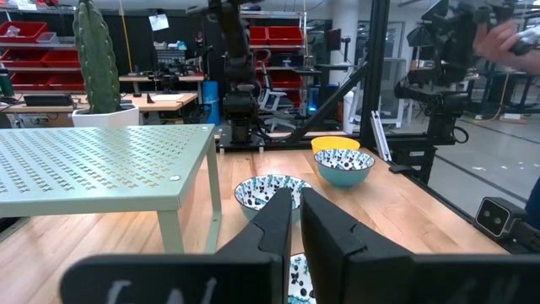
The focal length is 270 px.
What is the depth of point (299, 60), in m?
4.049
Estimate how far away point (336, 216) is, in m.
0.079
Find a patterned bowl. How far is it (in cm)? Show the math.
Position in the image: (334, 170)
Edges: (318, 168), (370, 168)
Apparent span = 370 − 318 = 52 px
Real span ≈ 9.5 cm
Distance = focal length × real span / apparent span = 270 × 9.5 / 52 = 49.3 cm
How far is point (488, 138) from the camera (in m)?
3.313
